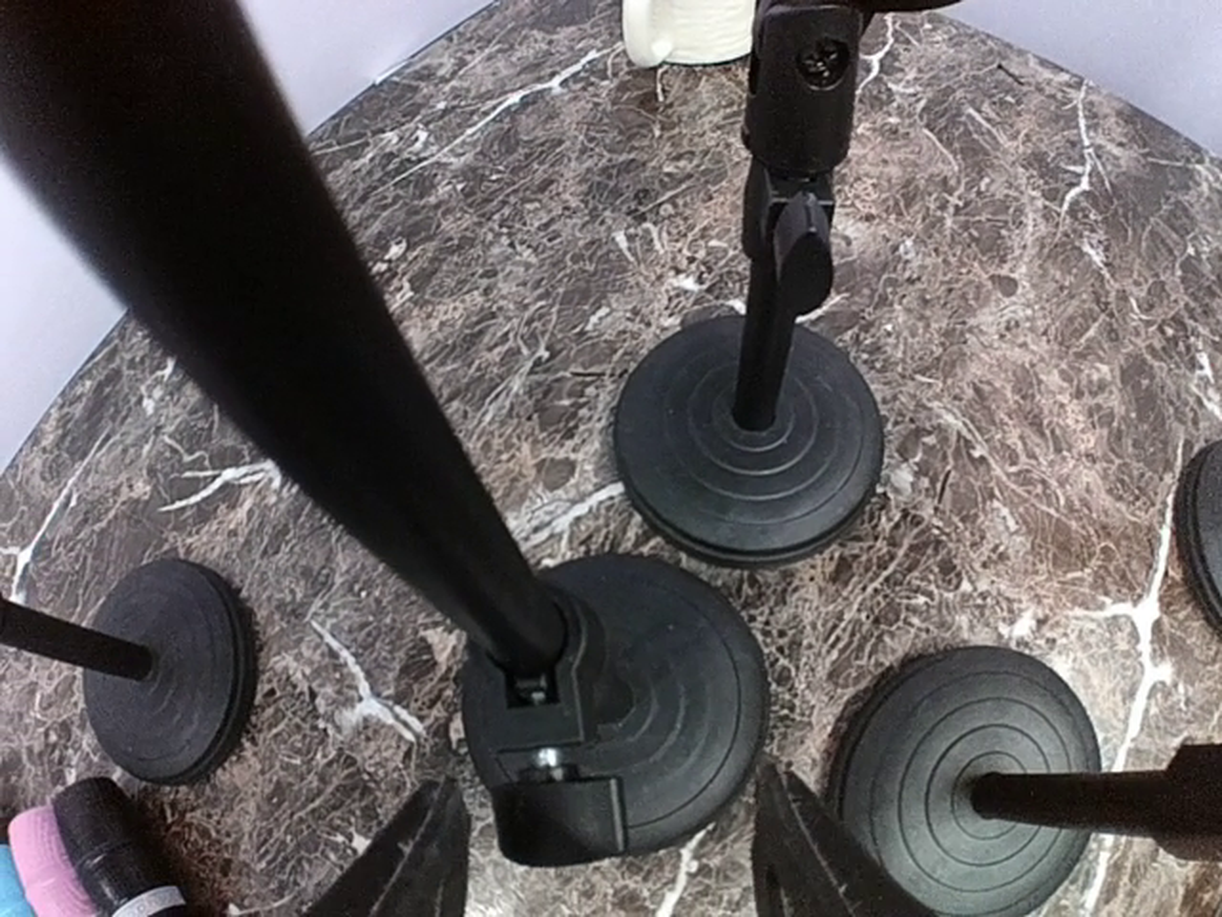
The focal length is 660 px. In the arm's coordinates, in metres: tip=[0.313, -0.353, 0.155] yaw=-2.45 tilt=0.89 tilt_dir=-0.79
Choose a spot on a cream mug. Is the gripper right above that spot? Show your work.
Cream mug: pixel (663, 29)
Spot straight below the gripper: (611, 808)
Gap right in the picture ~ 0.034 m
Gap up in the picture ~ 0.420 m
Picture right, in the arm's axes = (cos(yaw), sin(yaw)) = (cos(-2.45), sin(-2.45)) = (-0.770, -0.638)
Picture up, in the arm's axes = (-sin(yaw), cos(yaw)) = (0.638, -0.770)
Move = gap right * picture right + gap up * picture up = 0.034 * (-0.770, -0.638) + 0.420 * (0.638, -0.770) = (0.242, -0.345) m
Goal = tip + move = (0.313, -0.353) + (0.242, -0.345) = (0.555, -0.698) m
Length of the move = sqrt(0.242**2 + (-0.345)**2) = 0.421 m
Lined up (within 0.02 m)? 0.421 >= 0.02, so no
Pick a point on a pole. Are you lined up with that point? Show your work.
Pole: pixel (69, 650)
Spot straight below the gripper: (611, 808)
Gap right in the picture ~ -0.221 m
Gap up in the picture ~ 0.028 m
Picture right, in the arm's axes = (cos(yaw), sin(yaw)) = (cos(-2.45), sin(-2.45)) = (-0.770, -0.638)
Picture up, in the arm's axes = (-sin(yaw), cos(yaw)) = (0.638, -0.770)
Move = gap right * picture right + gap up * picture up = -0.221 * (-0.770, -0.638) + 0.028 * (0.638, -0.770) = (0.188, 0.119) m
Goal = tip + move = (0.313, -0.353) + (0.188, 0.119) = (0.501, -0.234) m
Length of the move = sqrt(0.188**2 + 0.119**2) = 0.222 m
Lined up (within 0.02 m)? 0.222 >= 0.02, so no
